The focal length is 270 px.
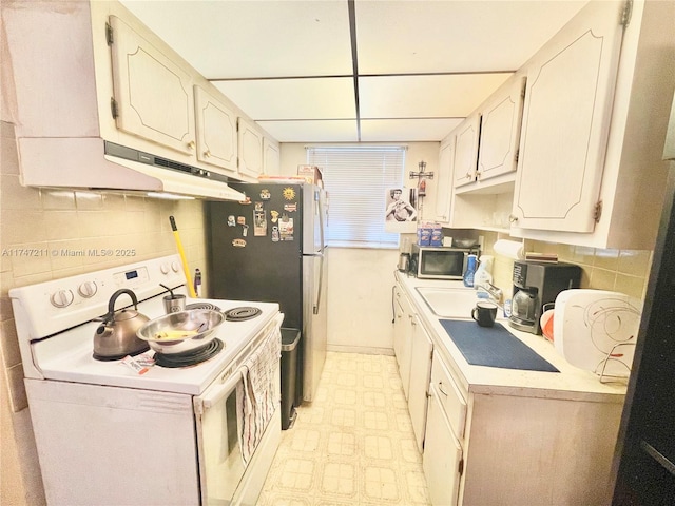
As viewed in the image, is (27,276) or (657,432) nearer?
(657,432)

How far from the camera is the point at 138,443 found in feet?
3.01

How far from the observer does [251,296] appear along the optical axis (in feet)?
6.58

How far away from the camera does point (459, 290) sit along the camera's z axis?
2.12m

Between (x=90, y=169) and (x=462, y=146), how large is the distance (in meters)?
2.22

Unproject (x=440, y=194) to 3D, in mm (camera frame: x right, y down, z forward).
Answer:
(1004, -572, 2654)

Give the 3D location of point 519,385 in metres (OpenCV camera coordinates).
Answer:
(0.62, 0.45, 0.93)

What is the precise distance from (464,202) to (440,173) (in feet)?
1.76

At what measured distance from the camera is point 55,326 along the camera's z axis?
955 mm

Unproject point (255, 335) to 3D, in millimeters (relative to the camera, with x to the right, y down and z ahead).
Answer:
(-390, 395, 1296)

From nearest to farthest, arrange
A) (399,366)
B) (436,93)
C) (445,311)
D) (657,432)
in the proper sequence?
1. (657,432)
2. (436,93)
3. (445,311)
4. (399,366)

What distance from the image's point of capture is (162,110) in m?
1.17

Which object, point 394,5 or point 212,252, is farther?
point 212,252

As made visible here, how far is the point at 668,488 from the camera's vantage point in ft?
2.16

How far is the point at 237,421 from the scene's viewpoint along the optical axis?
1.12 metres

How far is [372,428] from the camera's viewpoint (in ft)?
6.53

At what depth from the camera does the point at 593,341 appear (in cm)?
96

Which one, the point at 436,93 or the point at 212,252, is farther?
the point at 212,252

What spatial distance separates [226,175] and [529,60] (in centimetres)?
175

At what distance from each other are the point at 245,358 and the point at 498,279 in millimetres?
1875

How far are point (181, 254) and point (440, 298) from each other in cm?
179

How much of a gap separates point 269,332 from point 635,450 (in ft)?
4.49

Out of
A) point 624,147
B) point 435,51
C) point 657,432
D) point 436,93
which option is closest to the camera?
point 657,432
